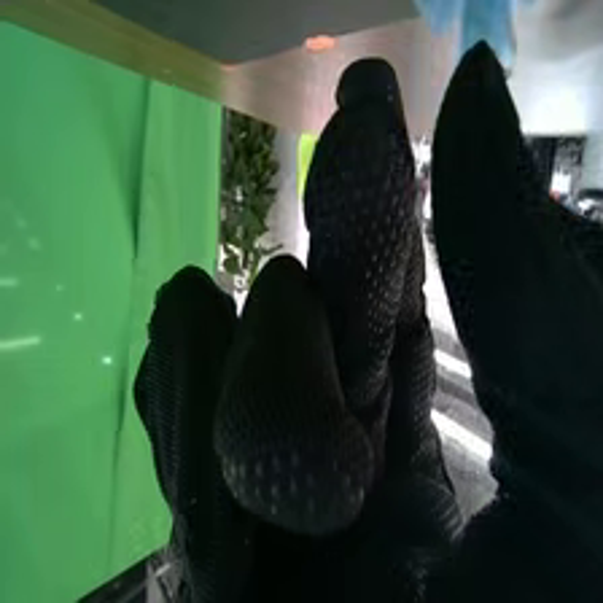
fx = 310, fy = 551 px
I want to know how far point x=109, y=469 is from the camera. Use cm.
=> 115.9 centimetres
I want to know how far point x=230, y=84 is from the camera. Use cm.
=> 33.9 centimetres
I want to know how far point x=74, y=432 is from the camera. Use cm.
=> 104.9 centimetres
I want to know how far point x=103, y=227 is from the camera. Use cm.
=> 104.0 centimetres
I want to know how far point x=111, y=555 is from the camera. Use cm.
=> 118.4 centimetres
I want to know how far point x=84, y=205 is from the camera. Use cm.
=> 98.8 centimetres
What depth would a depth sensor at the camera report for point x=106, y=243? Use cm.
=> 105.2 centimetres
